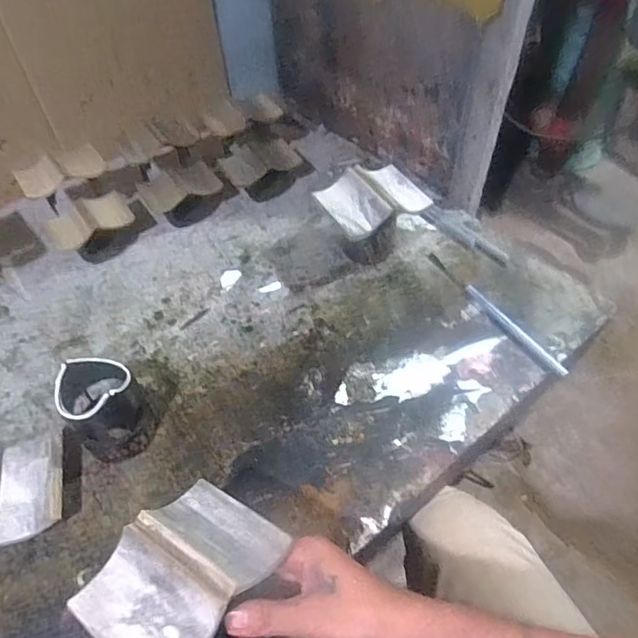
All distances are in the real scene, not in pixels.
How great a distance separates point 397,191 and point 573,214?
22.34 inches

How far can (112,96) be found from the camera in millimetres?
824

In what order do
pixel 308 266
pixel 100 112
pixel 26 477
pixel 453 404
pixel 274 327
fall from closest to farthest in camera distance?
pixel 26 477, pixel 453 404, pixel 274 327, pixel 308 266, pixel 100 112

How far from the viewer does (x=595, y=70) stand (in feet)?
3.084

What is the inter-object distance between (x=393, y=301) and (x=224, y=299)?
8.74 inches

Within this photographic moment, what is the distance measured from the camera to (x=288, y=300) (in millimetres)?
660

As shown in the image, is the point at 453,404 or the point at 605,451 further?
the point at 605,451

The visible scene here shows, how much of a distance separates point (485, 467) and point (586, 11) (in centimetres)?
87.3

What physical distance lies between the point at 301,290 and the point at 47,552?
398 mm

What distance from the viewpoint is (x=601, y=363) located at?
39.91 inches

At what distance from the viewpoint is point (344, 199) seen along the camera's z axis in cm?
64.5

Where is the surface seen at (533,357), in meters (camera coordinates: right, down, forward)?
(0.252, 0.046, 0.588)

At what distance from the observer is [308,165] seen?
82.4 cm

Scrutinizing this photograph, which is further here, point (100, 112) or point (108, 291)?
point (100, 112)

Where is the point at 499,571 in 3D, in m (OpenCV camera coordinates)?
(0.176, 0.248, 0.485)

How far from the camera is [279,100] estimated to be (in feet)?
3.197

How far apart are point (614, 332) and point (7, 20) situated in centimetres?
116.2

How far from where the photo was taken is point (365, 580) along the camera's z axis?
1.186ft

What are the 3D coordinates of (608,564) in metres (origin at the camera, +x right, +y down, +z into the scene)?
(0.536, 0.455, 0.917)

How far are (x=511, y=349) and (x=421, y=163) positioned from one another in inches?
13.31

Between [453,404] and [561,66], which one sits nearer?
[453,404]

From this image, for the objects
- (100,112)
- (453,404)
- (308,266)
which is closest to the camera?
(453,404)

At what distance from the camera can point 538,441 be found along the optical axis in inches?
39.95
